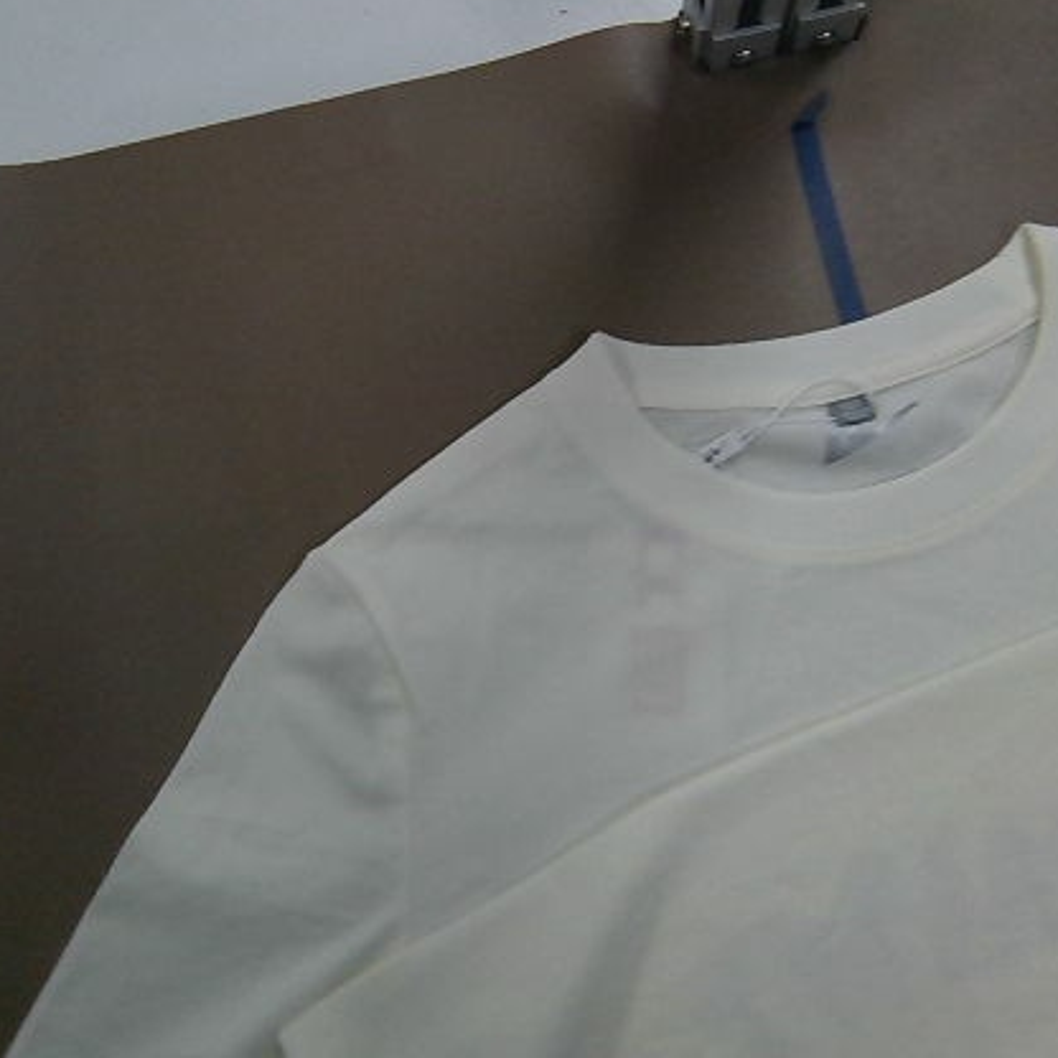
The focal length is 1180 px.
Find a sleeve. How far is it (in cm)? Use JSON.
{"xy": [253, 886], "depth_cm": 40.6}
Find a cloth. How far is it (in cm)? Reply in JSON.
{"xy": [586, 619], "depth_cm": 42.1}
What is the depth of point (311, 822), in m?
0.410
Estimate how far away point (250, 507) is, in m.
0.446
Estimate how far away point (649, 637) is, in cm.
41.7
